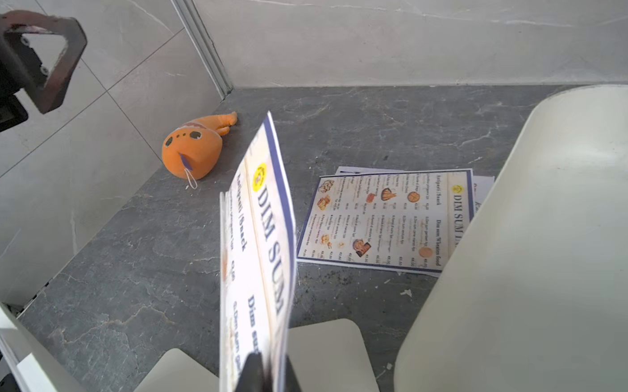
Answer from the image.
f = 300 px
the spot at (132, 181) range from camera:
28.2 in
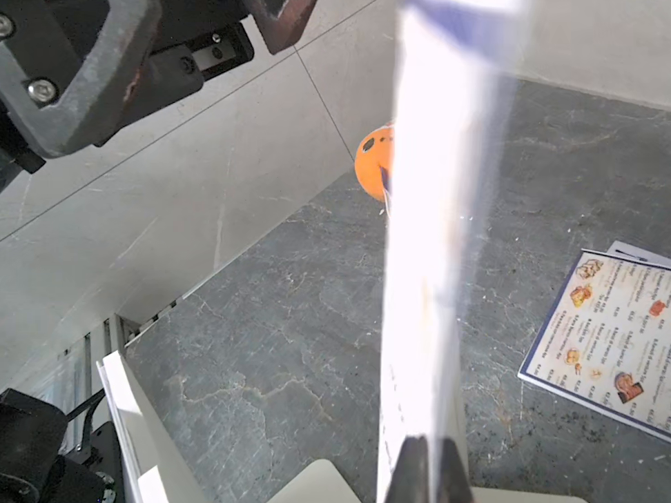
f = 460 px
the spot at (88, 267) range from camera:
31.1 in
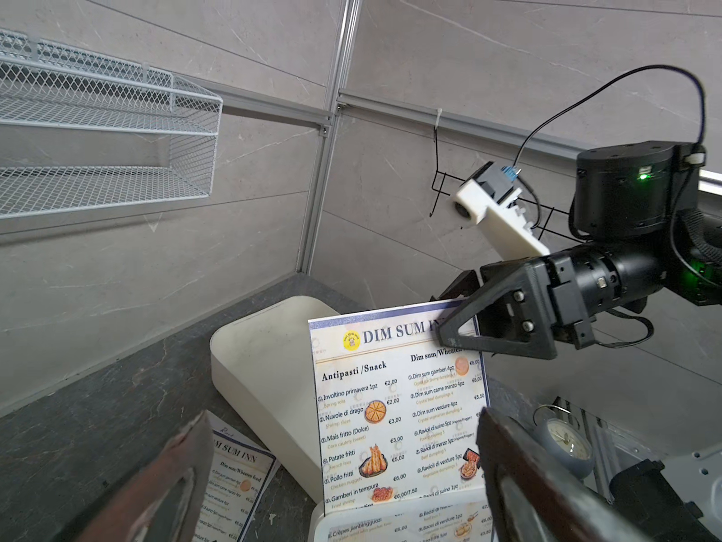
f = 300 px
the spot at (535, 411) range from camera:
24.6 in
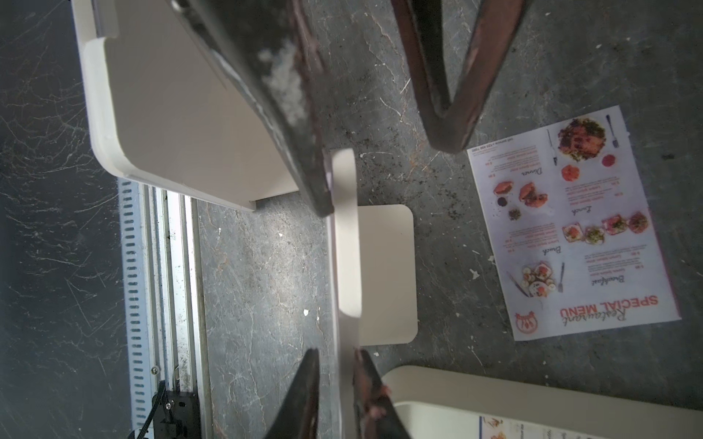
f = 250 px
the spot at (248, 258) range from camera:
13.1 in
